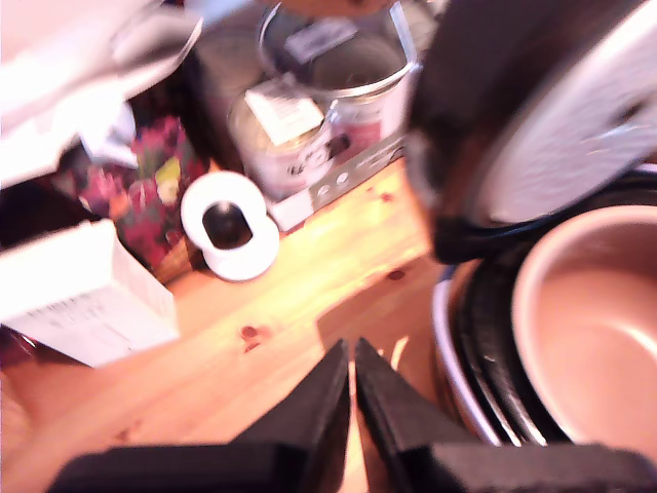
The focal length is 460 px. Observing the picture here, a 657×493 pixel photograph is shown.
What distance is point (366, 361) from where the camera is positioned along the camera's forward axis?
11.5 centimetres

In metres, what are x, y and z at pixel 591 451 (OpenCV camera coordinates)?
(0.031, 0.025, 0.055)

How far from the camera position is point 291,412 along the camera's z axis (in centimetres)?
9.1

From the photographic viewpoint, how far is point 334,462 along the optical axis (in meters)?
0.099

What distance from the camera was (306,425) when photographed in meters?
0.085

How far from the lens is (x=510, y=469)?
0.174 feet

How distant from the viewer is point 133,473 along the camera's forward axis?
55 millimetres

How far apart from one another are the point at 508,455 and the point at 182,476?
0.038 metres

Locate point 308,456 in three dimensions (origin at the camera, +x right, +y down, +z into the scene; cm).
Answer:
(-0.4, 3.4, 7.6)

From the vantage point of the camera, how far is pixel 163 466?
0.056m

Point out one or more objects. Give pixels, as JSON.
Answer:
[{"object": "pot", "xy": [595, 329]}]

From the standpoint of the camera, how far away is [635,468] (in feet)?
0.173
